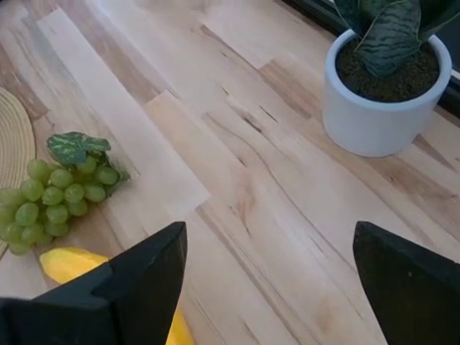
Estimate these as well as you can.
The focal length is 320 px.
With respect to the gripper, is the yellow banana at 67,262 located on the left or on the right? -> left
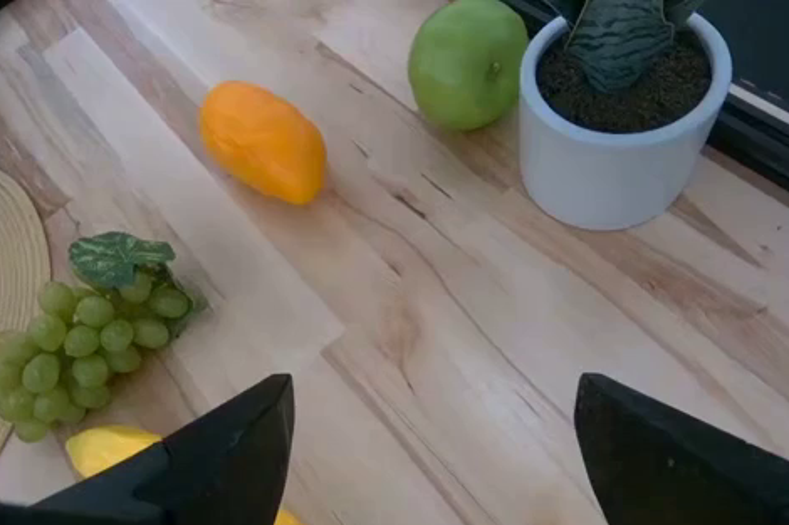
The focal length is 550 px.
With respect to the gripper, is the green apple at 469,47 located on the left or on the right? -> right
